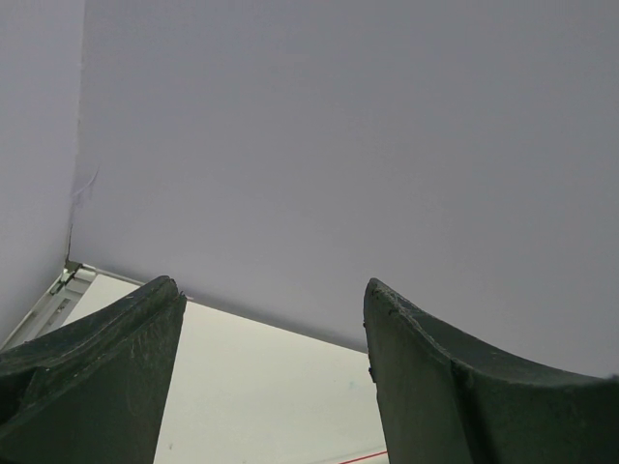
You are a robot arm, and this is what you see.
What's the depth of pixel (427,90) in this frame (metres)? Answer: ~0.502 metres.
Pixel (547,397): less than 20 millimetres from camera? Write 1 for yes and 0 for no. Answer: 0
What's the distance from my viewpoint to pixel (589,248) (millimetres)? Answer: ~609 millimetres.
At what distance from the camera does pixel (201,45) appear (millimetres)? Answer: ~487 millimetres.
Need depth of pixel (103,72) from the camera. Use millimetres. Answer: ~509 millimetres.
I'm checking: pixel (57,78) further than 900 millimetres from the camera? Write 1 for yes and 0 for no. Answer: 0
